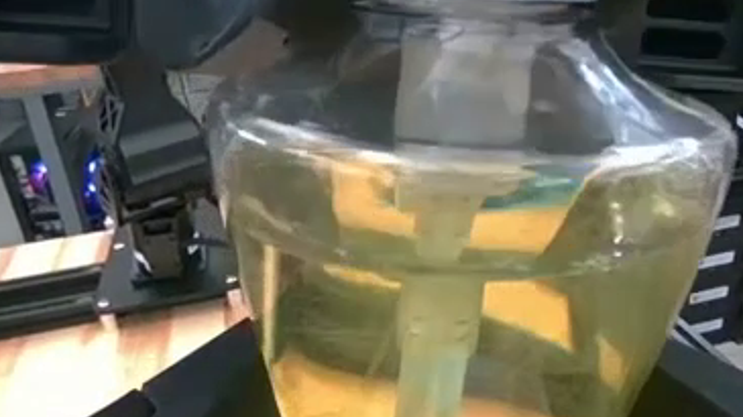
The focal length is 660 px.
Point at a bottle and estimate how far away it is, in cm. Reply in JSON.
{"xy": [469, 182], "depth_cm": 6.4}
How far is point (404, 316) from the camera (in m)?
0.070
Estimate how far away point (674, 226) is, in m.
0.067
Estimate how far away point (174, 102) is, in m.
0.526
